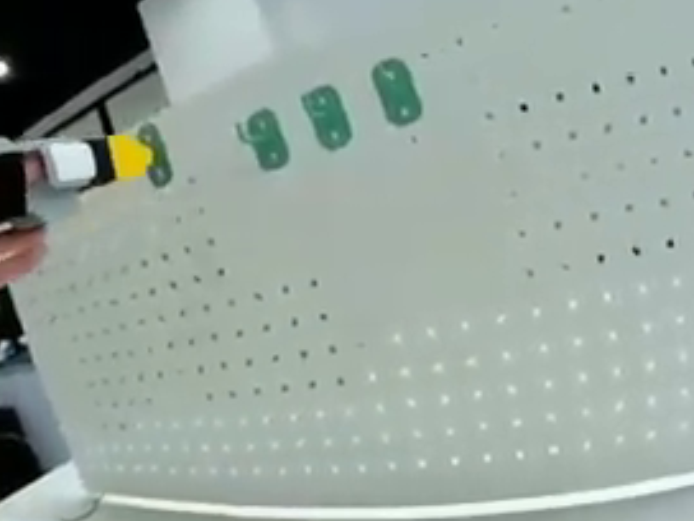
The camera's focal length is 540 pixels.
Question: Tell me if the point at (118, 88) is farther away than the point at (297, 335). Answer yes or no.
Answer: yes

Question: Tell me if the point at (192, 88) is farther away than the white perforated mounting plate seen at (468, 279). Answer yes or no.
Answer: yes

Question: Tell me if the point at (215, 29) is farther away than the point at (113, 154). Answer yes or no.
Answer: yes

